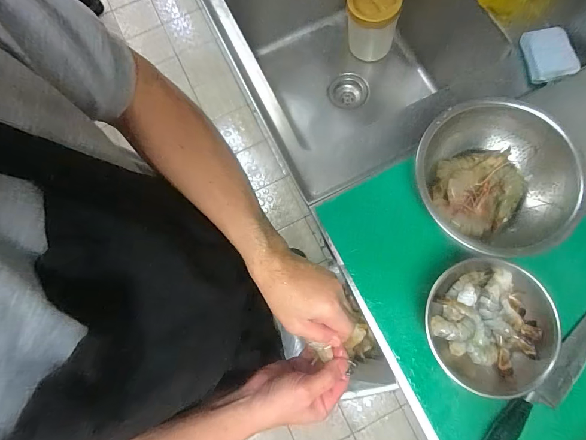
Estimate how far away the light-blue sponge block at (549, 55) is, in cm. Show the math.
Opposite edges: (523, 61), (574, 48)
Actual size: about 9.6 cm
Apparent size = sqrt((574 - 523)^2 + (61 - 48)^2) = 53 px
Focal length: about 340 px
Depth = focal length * actual size / apparent size = 340 * 9.6 / 53 = 61.6 cm
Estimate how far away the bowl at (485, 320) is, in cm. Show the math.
Opposite edges: (493, 258), (493, 399)
Actual size: about 19.5 cm
Apparent size = 399 - 258 = 141 px
Depth = focal length * actual size / apparent size = 340 * 19.5 / 141 = 47.0 cm
